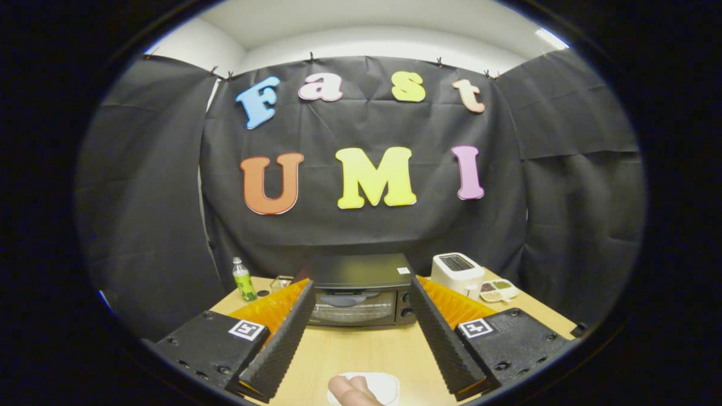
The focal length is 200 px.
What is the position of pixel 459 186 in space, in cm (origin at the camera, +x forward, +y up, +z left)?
(85.5, 9.6, -47.1)

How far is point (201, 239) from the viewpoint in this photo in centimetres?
72.2

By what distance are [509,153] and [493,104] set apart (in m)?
0.397

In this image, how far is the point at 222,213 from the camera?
783 mm

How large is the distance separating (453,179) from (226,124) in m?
1.242

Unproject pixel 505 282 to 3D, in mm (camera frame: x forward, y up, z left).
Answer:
(540, -346, -558)

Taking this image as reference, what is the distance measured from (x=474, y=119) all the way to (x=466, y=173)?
0.417m

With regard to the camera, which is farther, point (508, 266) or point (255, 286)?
point (508, 266)

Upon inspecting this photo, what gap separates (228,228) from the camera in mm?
790

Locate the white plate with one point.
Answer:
(381, 384)

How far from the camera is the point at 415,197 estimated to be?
33.90 inches

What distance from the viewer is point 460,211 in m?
0.852

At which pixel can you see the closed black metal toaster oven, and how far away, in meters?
[361,291], 0.410 meters

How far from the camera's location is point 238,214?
0.798 m

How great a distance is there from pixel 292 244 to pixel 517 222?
1196mm

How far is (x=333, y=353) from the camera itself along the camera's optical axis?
34.2 cm

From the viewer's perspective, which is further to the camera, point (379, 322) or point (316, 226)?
point (316, 226)

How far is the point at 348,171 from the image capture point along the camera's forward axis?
86.8 cm
